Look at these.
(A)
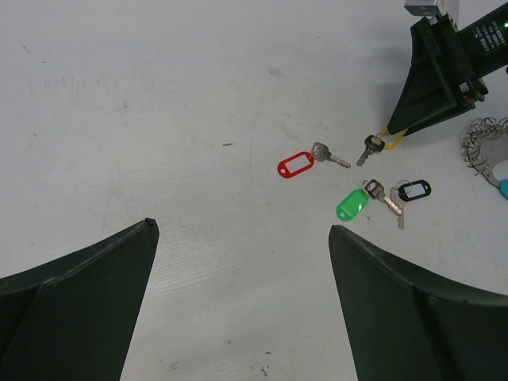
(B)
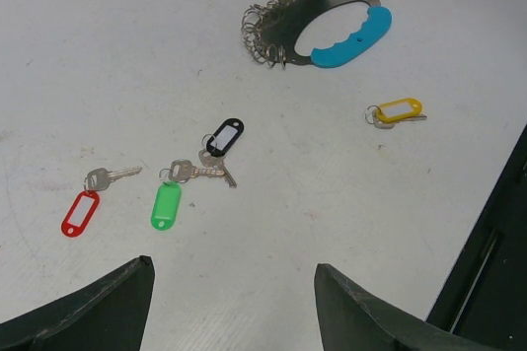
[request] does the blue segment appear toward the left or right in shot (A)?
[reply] Right
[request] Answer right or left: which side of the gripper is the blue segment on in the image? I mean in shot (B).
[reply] Right
